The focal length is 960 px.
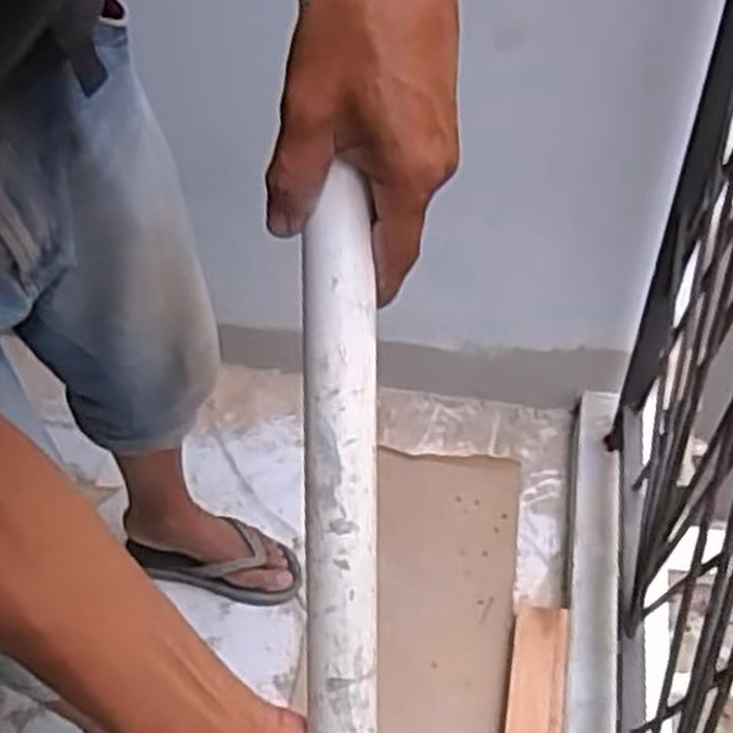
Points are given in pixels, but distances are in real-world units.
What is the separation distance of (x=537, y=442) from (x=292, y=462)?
0.38m

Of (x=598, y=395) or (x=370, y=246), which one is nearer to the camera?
(x=370, y=246)

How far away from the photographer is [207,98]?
1.20 metres

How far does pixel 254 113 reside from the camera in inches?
48.29

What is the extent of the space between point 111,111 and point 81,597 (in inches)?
15.24

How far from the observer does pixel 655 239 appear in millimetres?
1208

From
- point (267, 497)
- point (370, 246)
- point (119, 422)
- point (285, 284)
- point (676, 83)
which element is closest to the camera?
point (370, 246)

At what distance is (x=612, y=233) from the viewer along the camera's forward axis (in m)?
1.24

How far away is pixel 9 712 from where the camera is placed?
43.58 inches

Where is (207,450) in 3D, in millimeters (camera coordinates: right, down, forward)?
(-234, 127, 1432)

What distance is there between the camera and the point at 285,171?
403 mm

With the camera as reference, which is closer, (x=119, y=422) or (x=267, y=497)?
(x=119, y=422)

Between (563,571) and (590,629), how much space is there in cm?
14.5

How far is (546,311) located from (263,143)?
1.467 feet

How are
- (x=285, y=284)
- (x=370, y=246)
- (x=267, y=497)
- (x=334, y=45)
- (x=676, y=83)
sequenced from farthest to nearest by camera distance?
(x=267, y=497) → (x=285, y=284) → (x=676, y=83) → (x=370, y=246) → (x=334, y=45)

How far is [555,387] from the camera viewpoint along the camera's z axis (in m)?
1.50

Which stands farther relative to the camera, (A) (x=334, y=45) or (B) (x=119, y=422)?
(B) (x=119, y=422)

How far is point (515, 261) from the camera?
1.34 meters

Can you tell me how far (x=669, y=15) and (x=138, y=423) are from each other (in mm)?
724

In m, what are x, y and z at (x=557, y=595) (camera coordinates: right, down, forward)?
(0.258, 0.309, 1.250)

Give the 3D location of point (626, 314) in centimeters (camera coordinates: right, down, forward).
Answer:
(35.3, -6.9, 129.1)

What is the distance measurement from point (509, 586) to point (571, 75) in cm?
64.9

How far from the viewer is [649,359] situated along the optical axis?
4.134ft
